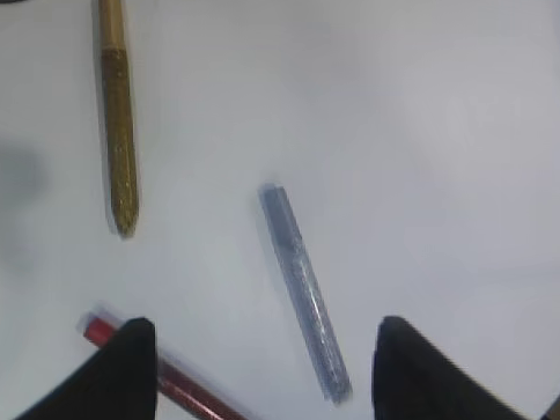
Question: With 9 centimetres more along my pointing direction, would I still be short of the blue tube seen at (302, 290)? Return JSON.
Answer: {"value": true}

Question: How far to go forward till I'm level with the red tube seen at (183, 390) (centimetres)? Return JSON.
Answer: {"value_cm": 15.1}

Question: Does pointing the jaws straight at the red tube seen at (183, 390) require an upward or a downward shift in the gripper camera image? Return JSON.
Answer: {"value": "down"}

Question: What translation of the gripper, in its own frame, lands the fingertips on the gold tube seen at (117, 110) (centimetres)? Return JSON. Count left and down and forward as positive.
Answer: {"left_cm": 7.7, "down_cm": -1.2, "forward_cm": 19.7}

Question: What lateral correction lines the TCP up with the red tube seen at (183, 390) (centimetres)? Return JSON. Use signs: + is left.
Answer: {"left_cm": 4.2}

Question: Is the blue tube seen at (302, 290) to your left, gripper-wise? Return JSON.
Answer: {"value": false}

